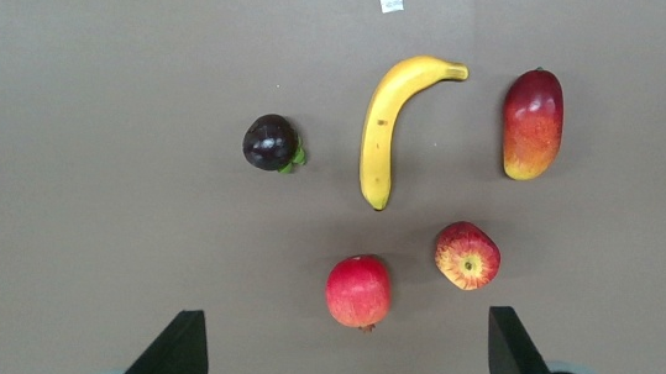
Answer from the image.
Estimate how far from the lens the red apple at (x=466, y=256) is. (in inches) 20.3 in.
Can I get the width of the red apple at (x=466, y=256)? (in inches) 3.0 in.
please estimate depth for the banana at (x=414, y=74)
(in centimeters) 51.5 cm.
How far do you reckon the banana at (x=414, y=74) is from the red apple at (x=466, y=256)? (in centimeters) 20.4 cm.
